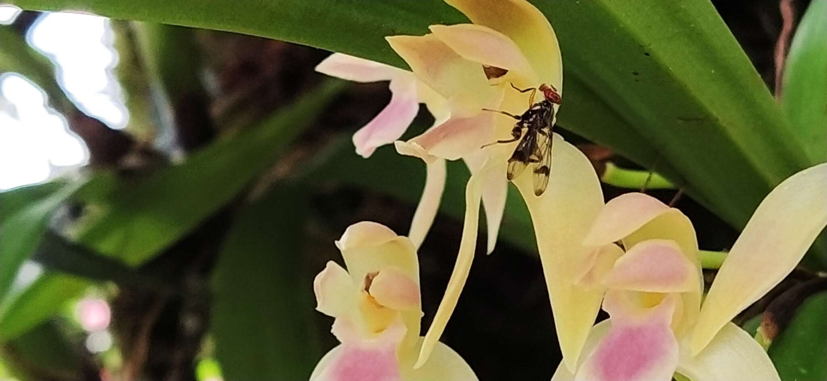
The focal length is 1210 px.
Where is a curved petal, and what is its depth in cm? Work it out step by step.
Pixel: (566, 241)
Edges: (557, 134), (573, 365)
Size in the image = sqrt((573 - 557)^2 + (365 - 134)^2) = 232 px
Physical size ≈ 1.7 cm
Depth = focal length * physical size / size in the image = 1210 * 1.7 / 232 = 8.9 cm
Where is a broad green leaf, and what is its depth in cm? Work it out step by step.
Pixel: (197, 185)
Edges: (95, 250), (343, 88)
Size in the image = sqrt((343 - 95)^2 + (250 - 88)^2) = 296 px
Physical size ≈ 4.0 cm
Depth = focal length * physical size / size in the image = 1210 * 4.0 / 296 = 16.4 cm
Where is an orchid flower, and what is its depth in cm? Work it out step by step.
Pixel: (395, 124)
Edges: (366, 59), (435, 216)
Size in the image = sqrt((435 - 366)^2 + (216 - 59)^2) = 171 px
Physical size ≈ 1.5 cm
Depth = focal length * physical size / size in the image = 1210 * 1.5 / 171 = 10.6 cm
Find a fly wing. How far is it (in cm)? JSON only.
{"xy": [542, 160], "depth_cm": 8.8}
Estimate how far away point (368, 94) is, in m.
0.216
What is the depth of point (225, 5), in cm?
9.0
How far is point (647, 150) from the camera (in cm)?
10.3
